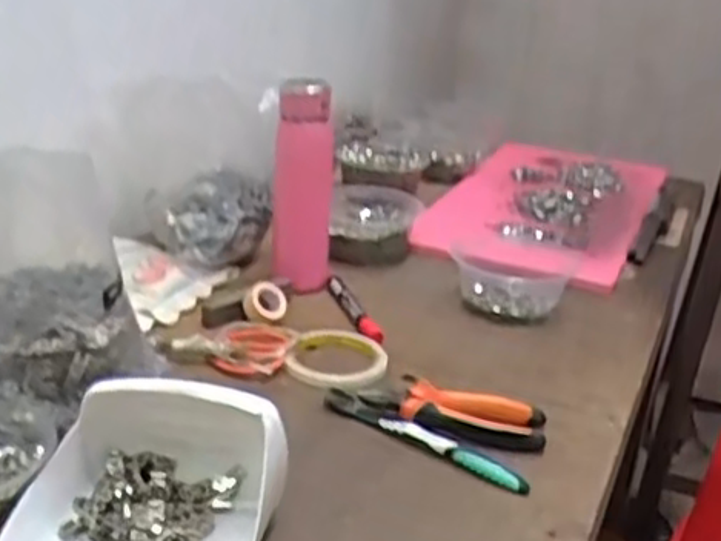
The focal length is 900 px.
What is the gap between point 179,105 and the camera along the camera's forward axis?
1.000 meters

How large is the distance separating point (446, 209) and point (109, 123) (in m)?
0.429

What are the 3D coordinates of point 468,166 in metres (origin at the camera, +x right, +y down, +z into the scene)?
(0.163, -0.157, 1.375)

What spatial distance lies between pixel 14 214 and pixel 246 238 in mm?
339

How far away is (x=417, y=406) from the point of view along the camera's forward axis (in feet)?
2.430

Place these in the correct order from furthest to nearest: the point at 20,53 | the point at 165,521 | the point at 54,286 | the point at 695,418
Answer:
the point at 695,418 → the point at 20,53 → the point at 54,286 → the point at 165,521

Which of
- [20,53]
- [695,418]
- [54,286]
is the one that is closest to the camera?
[54,286]

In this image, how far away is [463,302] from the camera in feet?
3.298

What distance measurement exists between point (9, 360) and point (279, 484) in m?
0.214

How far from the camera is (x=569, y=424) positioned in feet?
2.535

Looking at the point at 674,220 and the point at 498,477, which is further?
the point at 674,220

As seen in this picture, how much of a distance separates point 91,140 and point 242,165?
0.614 ft

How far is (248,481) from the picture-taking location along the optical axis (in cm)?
63.9

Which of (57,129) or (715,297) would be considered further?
(715,297)

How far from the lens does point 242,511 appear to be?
24.14 inches

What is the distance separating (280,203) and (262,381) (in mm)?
269

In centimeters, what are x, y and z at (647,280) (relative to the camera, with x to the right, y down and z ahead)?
(34.1, 1.2, 108.8)

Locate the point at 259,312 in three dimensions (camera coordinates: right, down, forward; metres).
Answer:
(-0.100, 0.042, 0.888)

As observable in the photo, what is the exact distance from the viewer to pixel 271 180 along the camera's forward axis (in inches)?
39.61

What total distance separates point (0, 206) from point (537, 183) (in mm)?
921

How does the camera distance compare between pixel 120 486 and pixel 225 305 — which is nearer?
pixel 120 486

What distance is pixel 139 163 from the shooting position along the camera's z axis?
1.038 m

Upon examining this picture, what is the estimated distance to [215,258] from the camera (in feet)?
3.193
